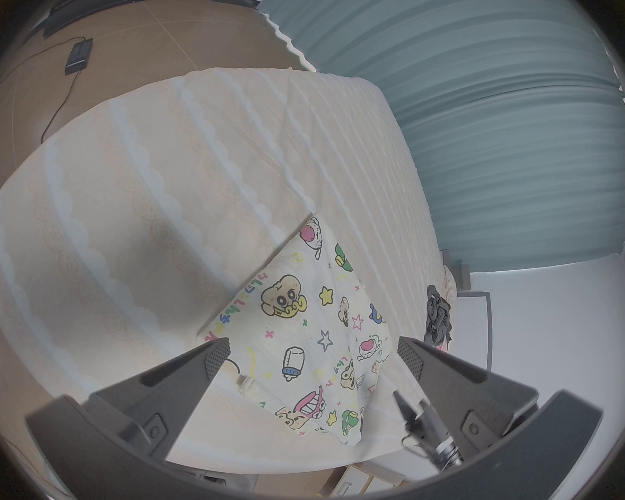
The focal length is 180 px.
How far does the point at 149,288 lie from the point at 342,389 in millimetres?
244

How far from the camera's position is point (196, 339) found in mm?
126

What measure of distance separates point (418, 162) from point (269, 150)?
57.68 inches

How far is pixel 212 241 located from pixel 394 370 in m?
0.550

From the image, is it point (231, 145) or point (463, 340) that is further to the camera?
point (463, 340)

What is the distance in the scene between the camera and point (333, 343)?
195 millimetres

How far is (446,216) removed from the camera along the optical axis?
1.405m

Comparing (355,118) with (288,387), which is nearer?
(288,387)

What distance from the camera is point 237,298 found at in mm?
153

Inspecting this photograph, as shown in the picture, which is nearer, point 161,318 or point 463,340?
point 161,318

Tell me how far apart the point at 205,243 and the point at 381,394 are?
508 mm

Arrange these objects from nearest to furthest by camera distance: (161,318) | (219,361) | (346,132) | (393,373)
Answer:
(219,361) → (161,318) → (346,132) → (393,373)

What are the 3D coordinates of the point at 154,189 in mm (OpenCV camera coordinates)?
(-134, -52, 118)

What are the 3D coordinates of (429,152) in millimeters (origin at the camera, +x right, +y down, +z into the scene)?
(889, -749, 1129)

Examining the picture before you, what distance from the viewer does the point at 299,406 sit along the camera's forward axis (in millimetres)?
151

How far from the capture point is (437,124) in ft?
3.153

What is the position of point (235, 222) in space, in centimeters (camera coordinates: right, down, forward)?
(-7.7, -2.7, 17.2)

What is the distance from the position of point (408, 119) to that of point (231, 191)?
1.472 m

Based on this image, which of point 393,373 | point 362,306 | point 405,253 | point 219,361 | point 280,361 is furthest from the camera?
point 405,253

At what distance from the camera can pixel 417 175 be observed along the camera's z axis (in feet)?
3.307

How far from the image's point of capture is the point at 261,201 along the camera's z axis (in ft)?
0.645

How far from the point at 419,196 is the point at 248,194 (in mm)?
1016

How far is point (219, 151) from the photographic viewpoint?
0.539 ft
